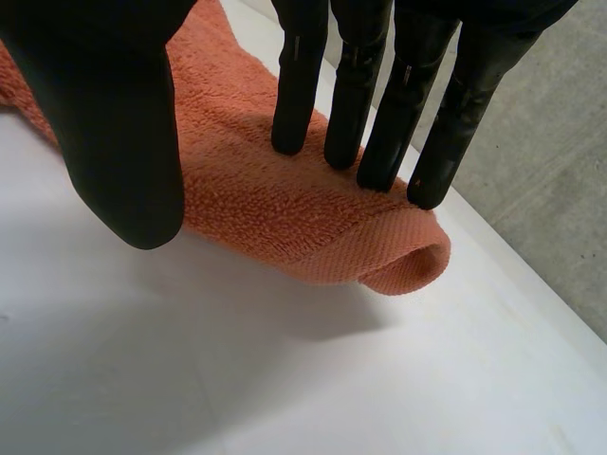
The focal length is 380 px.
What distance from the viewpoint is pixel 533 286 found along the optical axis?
445mm

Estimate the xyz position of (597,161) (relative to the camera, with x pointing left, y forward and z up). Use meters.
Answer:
(-0.384, 0.479, 0.081)

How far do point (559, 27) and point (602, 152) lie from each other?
7.36 inches

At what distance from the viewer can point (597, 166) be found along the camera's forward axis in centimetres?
47.8

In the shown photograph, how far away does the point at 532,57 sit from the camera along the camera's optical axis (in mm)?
534

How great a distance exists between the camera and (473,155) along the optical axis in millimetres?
584

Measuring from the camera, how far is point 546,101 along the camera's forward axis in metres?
0.520

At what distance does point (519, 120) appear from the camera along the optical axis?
543 millimetres

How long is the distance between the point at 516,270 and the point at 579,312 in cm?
12.4

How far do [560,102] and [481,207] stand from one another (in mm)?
173

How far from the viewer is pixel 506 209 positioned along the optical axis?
0.547 metres

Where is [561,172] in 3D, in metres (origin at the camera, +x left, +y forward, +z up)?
(-0.355, 0.504, 0.070)

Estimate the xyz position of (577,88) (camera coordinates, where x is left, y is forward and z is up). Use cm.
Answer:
(-37.2, 49.7, 18.3)

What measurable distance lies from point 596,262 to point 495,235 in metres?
0.120

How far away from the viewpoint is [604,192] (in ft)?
1.548

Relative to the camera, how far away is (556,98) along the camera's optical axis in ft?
1.680
